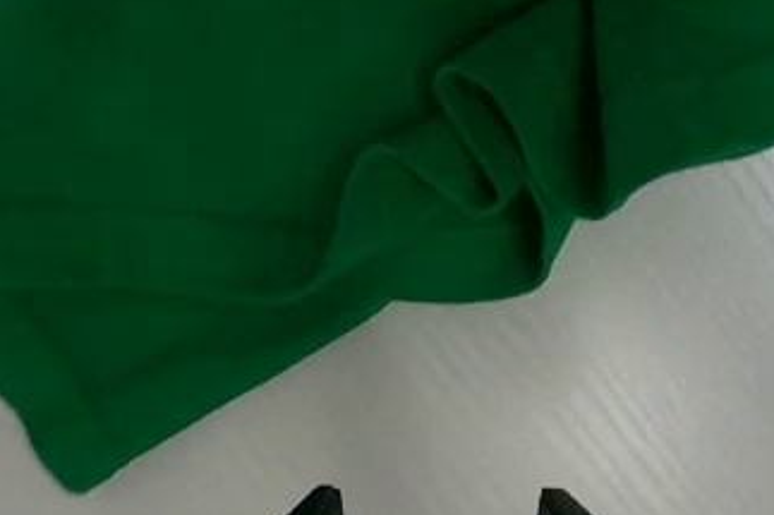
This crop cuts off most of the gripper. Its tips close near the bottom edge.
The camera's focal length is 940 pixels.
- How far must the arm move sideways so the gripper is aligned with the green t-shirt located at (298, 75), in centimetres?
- 3.2 centimetres to the left
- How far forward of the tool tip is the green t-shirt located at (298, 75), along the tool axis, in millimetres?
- 112 millimetres
